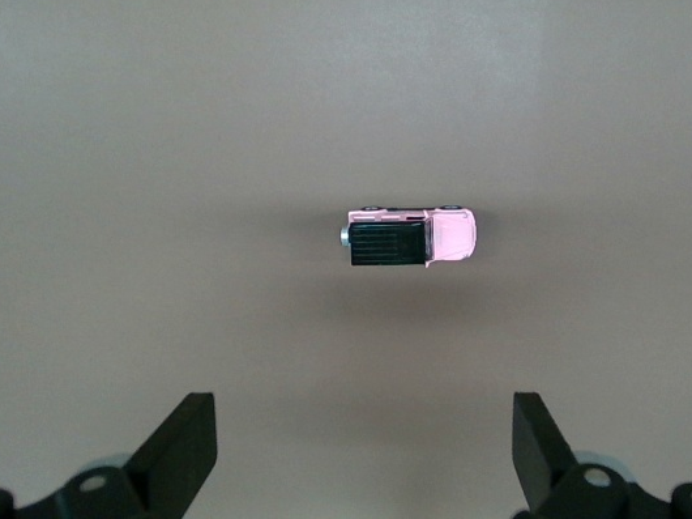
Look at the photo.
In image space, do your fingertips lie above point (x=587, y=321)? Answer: no
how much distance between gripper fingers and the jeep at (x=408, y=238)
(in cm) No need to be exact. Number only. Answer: 31
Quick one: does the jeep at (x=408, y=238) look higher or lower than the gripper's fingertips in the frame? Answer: higher
